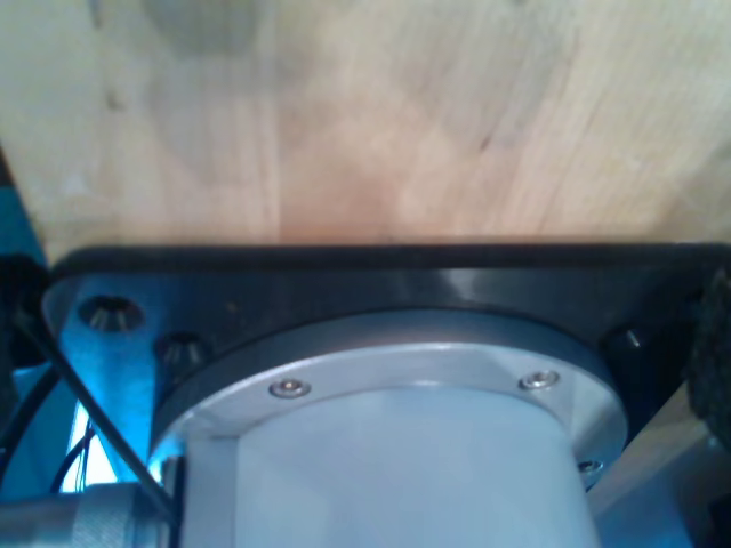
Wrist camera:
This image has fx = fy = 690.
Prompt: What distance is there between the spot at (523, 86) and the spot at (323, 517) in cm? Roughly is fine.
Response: I get 8 cm.

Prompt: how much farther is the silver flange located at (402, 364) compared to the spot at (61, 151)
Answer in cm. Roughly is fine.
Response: Just about 4 cm.

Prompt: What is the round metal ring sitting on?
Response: It is sitting on a dark, flat plate with rounded corners.

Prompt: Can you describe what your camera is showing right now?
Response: I see a pale cylindrical body with a round, screwed-down metal flange on a dark plate, with a light wooden surface beyond it and some black cables at the left.

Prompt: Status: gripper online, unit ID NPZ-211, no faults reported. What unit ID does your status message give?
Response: The unit ID is NPZ-211.

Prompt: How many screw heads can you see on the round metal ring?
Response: I can see three screw heads on the ring.

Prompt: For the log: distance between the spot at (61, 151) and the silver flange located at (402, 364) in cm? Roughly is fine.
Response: Estimated: 7 cm.

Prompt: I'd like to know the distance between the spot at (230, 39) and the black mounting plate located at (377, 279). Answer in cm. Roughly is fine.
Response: Around 5 cm.

